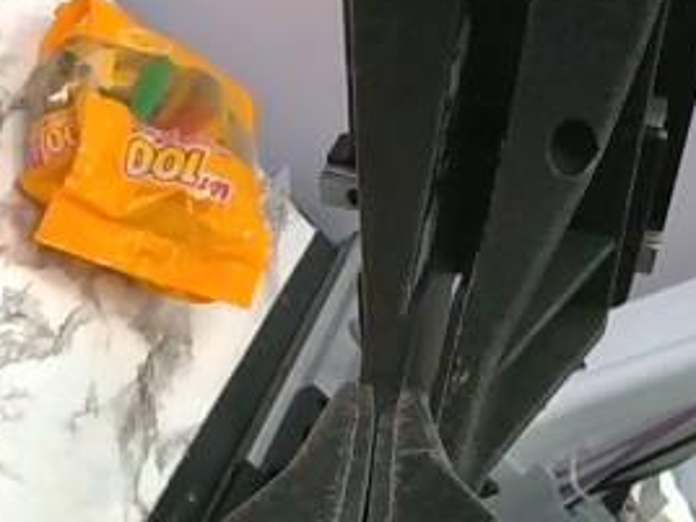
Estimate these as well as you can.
need distance the orange snack packet at <146, 157> to the surface at <479, 24>
~42.9 cm
I wonder if the surface at <388, 432> is further away from the camera than the orange snack packet at <146, 157>.
No
Of the surface at <666, 338> and the surface at <679, 499>, which sits deeper in the scene?
The surface at <679, 499>
Judge whether the surface at <312, 344> lies more than 150 cm away from the camera.
No
I'd like the distance from the camera to the surface at <479, 24>.
~18.2 cm
Estimate, in the real 3D scene, the distance from the surface at <388, 432> to the surface at <679, 499>.
~93.0 cm
how about the surface at <453, 377>, is it farther than 30 cm from the camera
No
